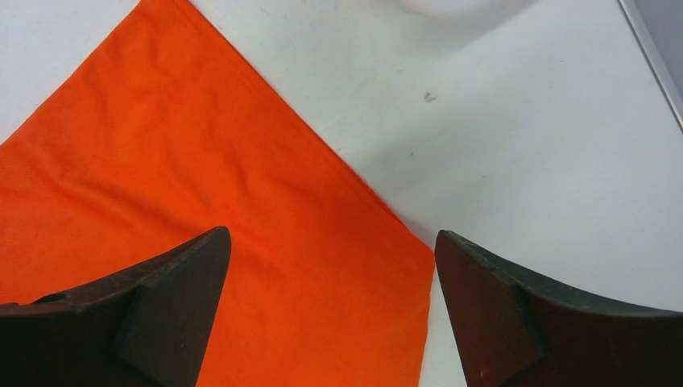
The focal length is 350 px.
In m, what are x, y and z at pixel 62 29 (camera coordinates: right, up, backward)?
(-0.237, 0.140, -0.295)

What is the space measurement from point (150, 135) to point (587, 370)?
1.074 ft

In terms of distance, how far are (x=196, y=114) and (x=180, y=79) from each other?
0.106 feet

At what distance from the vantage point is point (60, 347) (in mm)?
57

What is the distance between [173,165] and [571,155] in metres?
0.349

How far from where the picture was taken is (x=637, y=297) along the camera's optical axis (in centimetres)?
31.3

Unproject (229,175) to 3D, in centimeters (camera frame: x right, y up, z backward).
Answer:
(-9.5, 1.5, -30.4)

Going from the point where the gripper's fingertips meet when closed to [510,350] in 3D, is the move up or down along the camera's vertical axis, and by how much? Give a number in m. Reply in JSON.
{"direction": "down", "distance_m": 0.020}

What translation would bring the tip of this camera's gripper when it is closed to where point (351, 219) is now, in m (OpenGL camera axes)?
(0.014, -0.005, -0.157)

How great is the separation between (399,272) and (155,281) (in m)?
0.248

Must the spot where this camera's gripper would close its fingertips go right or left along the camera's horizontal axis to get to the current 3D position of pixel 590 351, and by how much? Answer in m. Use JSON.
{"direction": "right", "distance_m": 0.046}

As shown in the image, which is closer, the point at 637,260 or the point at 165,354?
the point at 165,354

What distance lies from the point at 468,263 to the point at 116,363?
97 millimetres

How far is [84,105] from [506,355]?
1.171ft

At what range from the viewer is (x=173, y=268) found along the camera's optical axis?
3.80 inches

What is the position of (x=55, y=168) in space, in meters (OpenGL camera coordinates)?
(-0.247, 0.022, -0.302)

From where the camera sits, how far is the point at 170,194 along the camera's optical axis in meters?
0.304

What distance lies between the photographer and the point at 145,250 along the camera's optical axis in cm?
30.6

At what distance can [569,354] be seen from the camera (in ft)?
0.210

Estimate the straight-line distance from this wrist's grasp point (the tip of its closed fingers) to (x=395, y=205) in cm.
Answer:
16.6

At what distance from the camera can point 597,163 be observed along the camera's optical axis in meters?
0.306

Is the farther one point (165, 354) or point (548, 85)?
point (548, 85)

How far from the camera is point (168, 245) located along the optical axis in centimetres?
30.6

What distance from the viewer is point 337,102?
11.86 inches
